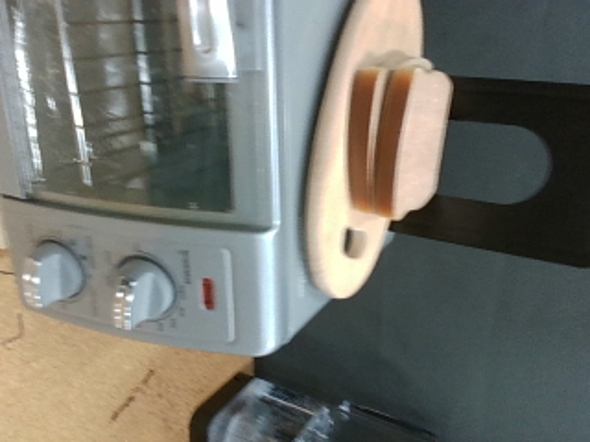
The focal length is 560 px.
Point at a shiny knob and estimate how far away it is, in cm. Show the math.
Position in the image: (144, 297)
Endpoints: (143, 260), (143, 319)
Span in the image = 319 - 260 = 59 px
Physical span ≈ 3.4 cm
Depth = focal length * physical span / span in the image = 560 * 3.4 / 59 = 32.3 cm
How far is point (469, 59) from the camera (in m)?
0.541
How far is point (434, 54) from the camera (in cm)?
55.6
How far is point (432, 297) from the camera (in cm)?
62.6
